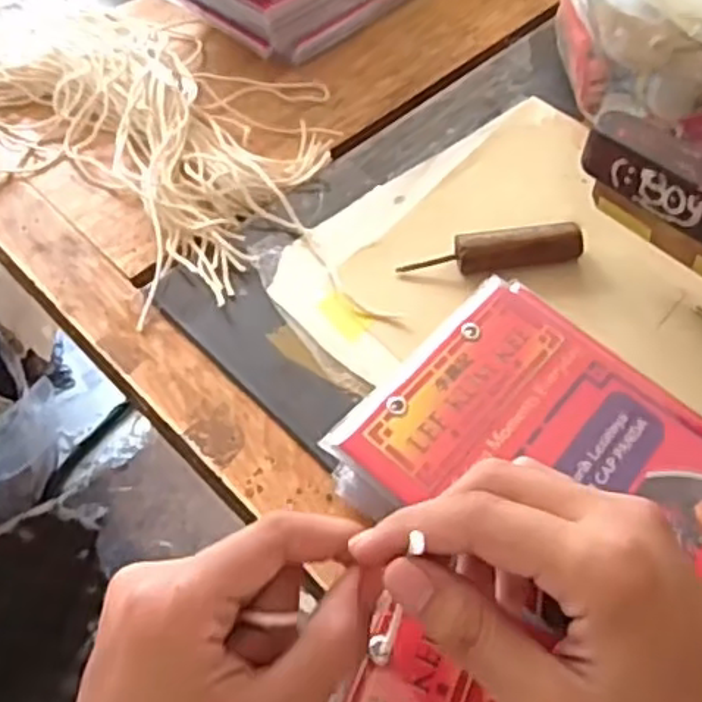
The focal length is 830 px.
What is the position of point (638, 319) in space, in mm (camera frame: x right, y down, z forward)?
(146, -17, 416)

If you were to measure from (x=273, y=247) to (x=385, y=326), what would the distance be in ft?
0.264

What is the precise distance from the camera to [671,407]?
0.341 metres

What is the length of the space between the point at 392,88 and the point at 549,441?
288 millimetres

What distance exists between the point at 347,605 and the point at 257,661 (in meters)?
0.034

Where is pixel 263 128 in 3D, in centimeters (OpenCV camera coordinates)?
(-5.3, -13.8, 50.0)

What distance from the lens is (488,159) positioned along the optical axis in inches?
18.91

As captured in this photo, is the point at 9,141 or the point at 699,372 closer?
the point at 699,372

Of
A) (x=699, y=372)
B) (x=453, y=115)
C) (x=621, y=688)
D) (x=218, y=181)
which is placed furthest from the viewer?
(x=453, y=115)

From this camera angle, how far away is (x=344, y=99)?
519mm

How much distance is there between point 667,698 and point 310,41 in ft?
1.430

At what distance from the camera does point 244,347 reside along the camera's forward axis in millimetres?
413

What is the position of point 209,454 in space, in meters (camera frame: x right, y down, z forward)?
(-0.063, 0.044, 0.384)

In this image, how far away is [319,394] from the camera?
1.302 ft

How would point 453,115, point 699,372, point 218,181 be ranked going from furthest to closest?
point 453,115, point 218,181, point 699,372

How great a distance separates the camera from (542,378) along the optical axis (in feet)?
1.135

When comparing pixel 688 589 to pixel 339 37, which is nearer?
pixel 688 589

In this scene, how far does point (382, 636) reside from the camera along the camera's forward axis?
294 mm

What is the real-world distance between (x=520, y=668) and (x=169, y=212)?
0.978 ft

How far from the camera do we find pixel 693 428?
1.105 feet

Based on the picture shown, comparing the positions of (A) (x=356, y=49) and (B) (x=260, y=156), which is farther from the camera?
(A) (x=356, y=49)

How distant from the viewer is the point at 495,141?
488 millimetres

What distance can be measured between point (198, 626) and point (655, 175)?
0.897 ft
